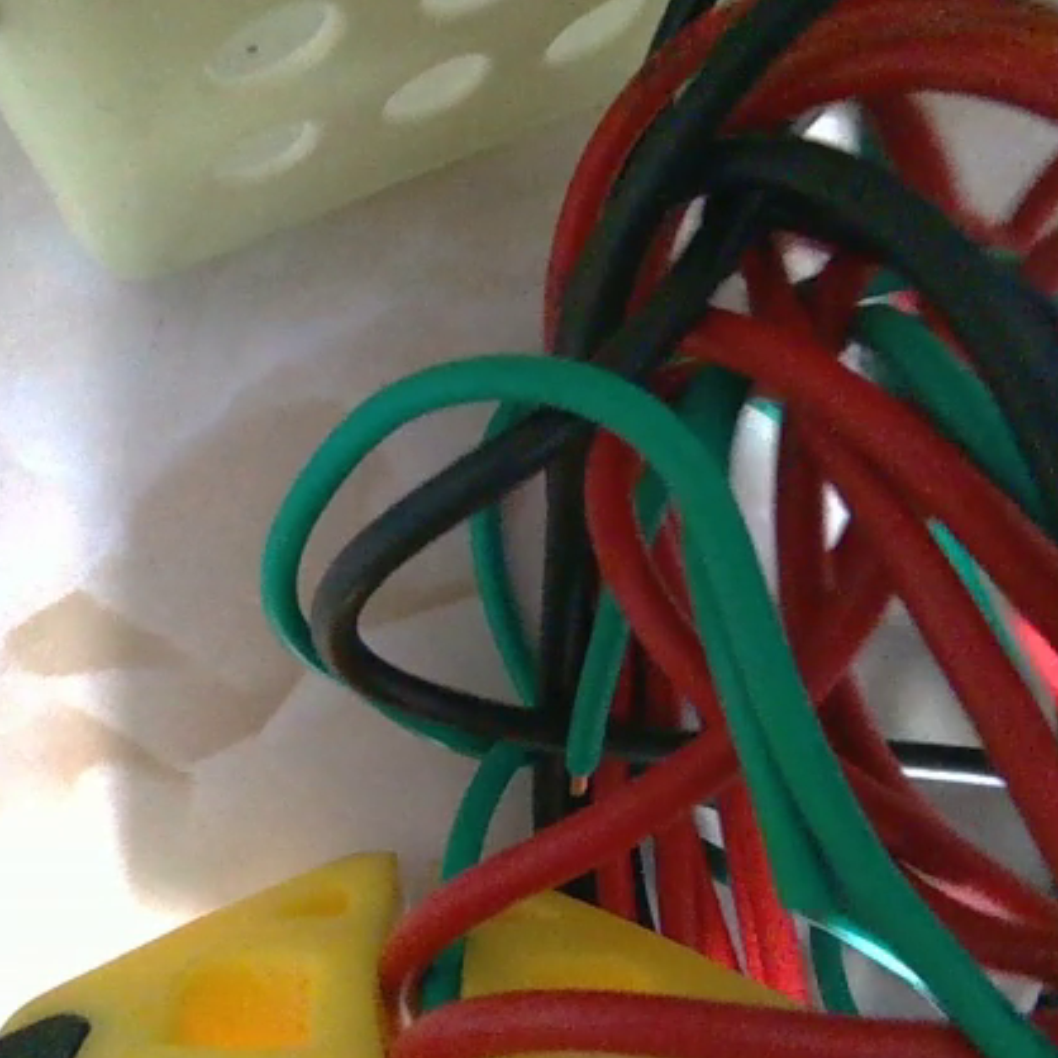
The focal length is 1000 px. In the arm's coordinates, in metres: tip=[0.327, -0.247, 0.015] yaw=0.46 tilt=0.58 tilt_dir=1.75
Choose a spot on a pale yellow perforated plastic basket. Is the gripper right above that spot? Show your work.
Pale yellow perforated plastic basket: at (206, 89)
Going straight down, the gripper lands at: (412, 913)
Error right in the image: about -0.019 m
Error up in the image: about 0.062 m
Image right, in the arm's axes = (cos(yaw), sin(yaw)) = (cos(0.46), sin(0.46)) = (0.896, 0.444)
Image up, in the arm's axes = (-sin(yaw), cos(yaw)) = (-0.444, 0.896)
Move = error right * image right + error up * image up = -0.019 * (0.896, 0.444) + 0.062 * (-0.444, 0.896) = (-0.045, 0.047) m
Goal = tip + move = (0.327, -0.247) + (-0.045, 0.047) = (0.282, -0.200) m
Distance to move = sqrt((-0.045)^2 + 0.047^2) = 0.065 m
Lined up (within 0.02 m)? 0.065 >= 0.02, so no
